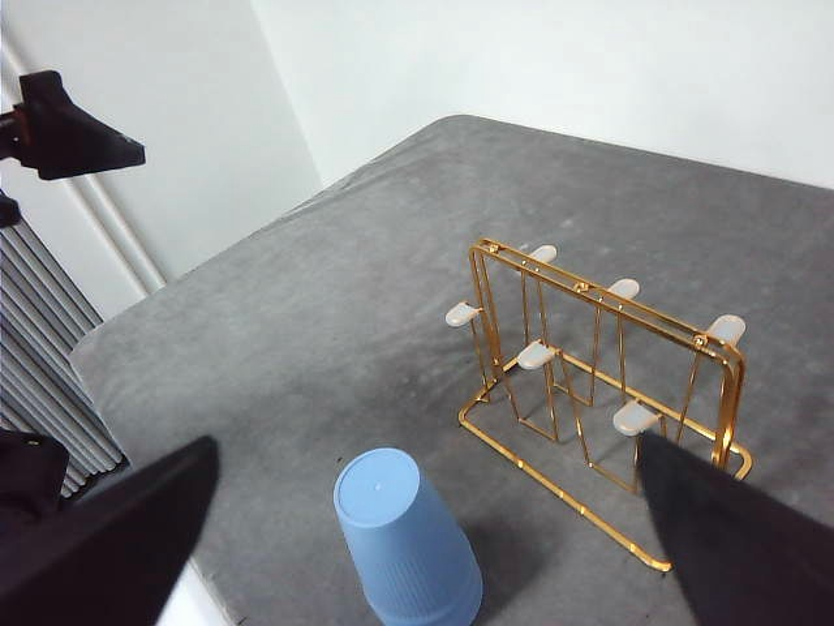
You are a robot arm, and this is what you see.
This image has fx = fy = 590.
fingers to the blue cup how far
roughly 0.27 metres
